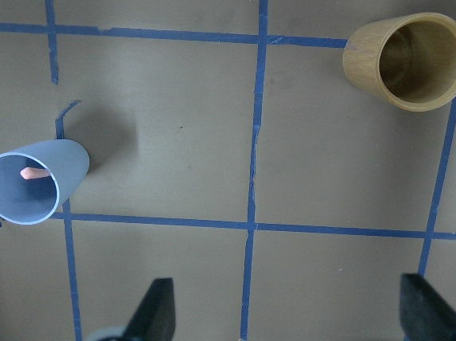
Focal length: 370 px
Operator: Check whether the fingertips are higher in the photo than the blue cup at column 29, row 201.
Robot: No
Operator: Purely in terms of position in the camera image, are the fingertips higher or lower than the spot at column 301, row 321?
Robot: Higher
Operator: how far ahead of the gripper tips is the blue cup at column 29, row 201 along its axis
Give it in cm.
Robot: 25.0 cm
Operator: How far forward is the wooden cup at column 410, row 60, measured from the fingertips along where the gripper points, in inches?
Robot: 10.8 in
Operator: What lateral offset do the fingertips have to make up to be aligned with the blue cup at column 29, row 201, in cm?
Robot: Left 26.7 cm
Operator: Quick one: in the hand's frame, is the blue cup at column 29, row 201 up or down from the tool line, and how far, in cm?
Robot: Down 2.8 cm
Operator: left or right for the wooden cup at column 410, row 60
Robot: Right
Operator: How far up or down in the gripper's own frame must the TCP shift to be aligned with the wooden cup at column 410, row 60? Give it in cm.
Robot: Up 12.9 cm
